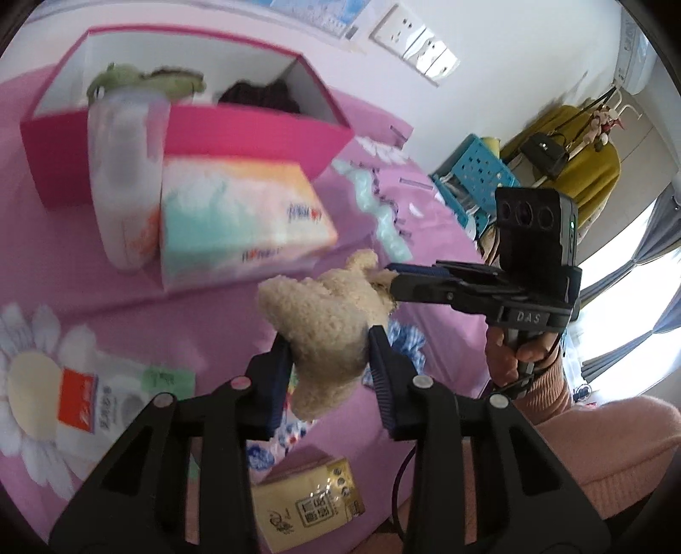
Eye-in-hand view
**Please report the distance between the lens and the surface at (374, 434).**
about 18.4 centimeters

**Give an estimate of the distance between the surface at (386, 226) and the surface at (497, 388).**
about 24.1 centimeters

**Is the surface at (386, 226) more distant from the camera than 50 centimeters? Write 1 for yes and 0 for no.**
0

**Which is farther out, the surface at (119, 201) or the surface at (497, 388)?**
the surface at (497, 388)

